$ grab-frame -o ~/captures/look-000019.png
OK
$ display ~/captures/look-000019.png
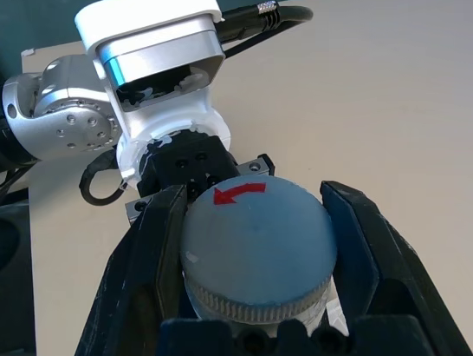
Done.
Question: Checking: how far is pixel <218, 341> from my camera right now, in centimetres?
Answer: ~6 cm

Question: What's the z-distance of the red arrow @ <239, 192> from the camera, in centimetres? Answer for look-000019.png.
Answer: ~12 cm

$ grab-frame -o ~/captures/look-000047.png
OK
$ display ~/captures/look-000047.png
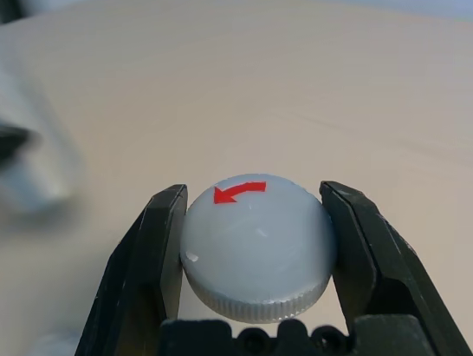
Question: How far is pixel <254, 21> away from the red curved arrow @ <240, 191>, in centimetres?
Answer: ~78 cm

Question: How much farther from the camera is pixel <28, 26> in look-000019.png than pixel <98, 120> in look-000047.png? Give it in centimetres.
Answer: 75 cm

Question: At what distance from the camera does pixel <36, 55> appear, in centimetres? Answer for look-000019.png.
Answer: ~56 cm

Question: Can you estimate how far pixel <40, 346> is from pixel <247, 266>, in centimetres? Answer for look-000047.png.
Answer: ~21 cm

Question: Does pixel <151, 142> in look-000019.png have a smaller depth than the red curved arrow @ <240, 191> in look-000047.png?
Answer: No

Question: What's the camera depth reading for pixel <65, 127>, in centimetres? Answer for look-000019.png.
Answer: ~21 cm

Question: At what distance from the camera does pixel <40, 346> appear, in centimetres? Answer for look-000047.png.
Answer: ~22 cm

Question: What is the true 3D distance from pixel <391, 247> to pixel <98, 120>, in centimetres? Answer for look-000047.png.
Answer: ~43 cm

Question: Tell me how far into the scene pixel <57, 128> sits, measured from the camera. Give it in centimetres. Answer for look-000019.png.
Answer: ~21 cm

